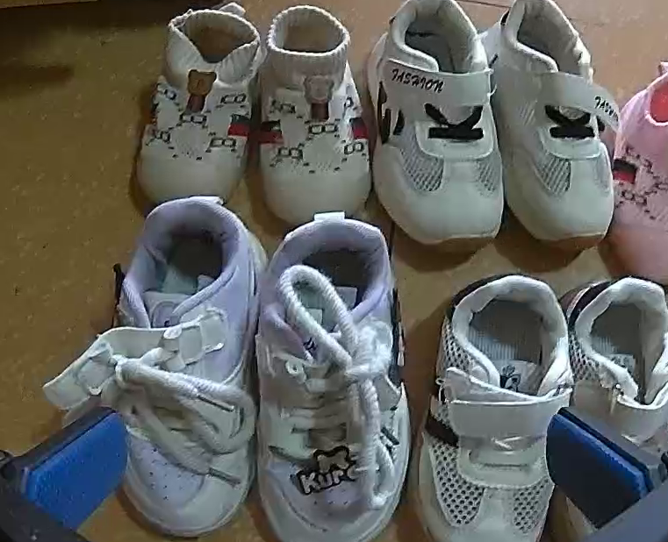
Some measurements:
Which of the spot at (96,41) or the spot at (167,502) is the shorter distance from the camera?
1: the spot at (167,502) 2: the spot at (96,41)

1: the spot at (167,502)

From where this photo was taken, how far away is the spot at (370,464)?
1: 29.1 centimeters 2: 17.1 centimeters

1: 29.1 centimeters

Quick one: depth of the spot at (118,533)?
1: 63.6 centimeters 2: 32.2 centimeters 3: 16.3 centimeters 4: 125.6 centimeters

2: 32.2 centimeters

Work out how far the spot at (497,403) is from the camera's viewpoint.
1: 52.1 centimeters 2: 29.1 centimeters

2: 29.1 centimeters

Judge whether the spot at (510,337) lies more than 60 centimeters away from the camera.
1: Yes 2: No

2: No

What's the depth to the spot at (87,334)?
1: 6.4 centimeters 2: 36.3 centimeters 3: 11.5 centimeters 4: 20.4 centimeters

2: 36.3 centimeters

